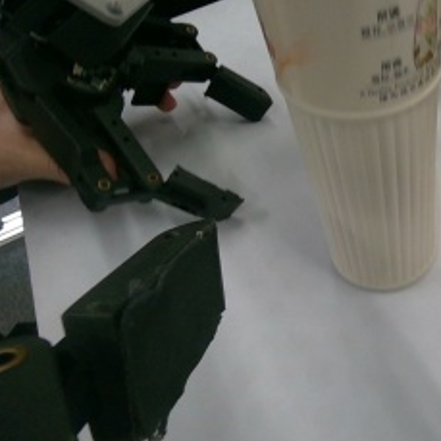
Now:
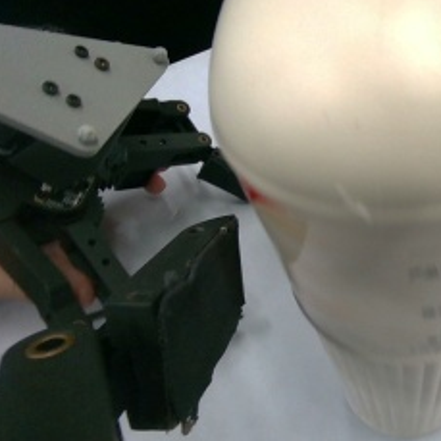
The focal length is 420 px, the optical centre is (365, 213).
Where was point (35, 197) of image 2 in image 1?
[68, 78]
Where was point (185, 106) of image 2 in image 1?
[194, 29]
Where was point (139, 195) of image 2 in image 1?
[152, 115]
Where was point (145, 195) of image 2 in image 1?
[158, 115]
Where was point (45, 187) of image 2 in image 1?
[76, 70]
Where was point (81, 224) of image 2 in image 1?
[107, 107]
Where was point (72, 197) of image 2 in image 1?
[98, 82]
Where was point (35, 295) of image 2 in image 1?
[68, 156]
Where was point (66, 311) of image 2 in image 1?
[94, 169]
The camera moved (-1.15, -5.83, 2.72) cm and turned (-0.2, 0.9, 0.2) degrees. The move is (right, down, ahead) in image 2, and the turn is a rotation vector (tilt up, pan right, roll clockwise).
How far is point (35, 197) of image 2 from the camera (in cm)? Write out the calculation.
Match in image 1: (68, 78)
Lens distortion: small
Corrected for the turn = (68, 78) rotated by (0.2, -0.9, -0.2) degrees = (57, 76)
Disparity in y = 76 - 197 = -121 px
Pixels from centre = 76 - 213 = -137 px
Depth = (focal length × move down - pixels from centre × move ahead) / disparity = (420 × (-5.83) - (-137) × 2.72) / (-121) = (-2448.6 - (-372.64)) / (-121) = -2075.96 / (-121) = 17.2 cm
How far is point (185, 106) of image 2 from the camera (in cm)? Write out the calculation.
Match in image 1: (194, 29)
Lens distortion: small
Corrected for the turn = (194, 29) rotated by (0.2, -0.9, -0.2) degrees = (185, 27)
Disparity in y = 27 - 106 = -79 px
Pixels from centre = 27 - 213 = -186 px
Depth = (focal length × move down - pixels from centre × move ahead) / disparity = (420 × (-5.83) - (-186) × 2.72) / (-79) = (-2448.6 - (-505.92)) / (-79) = -1942.68 / (-79) = 24.6 cm
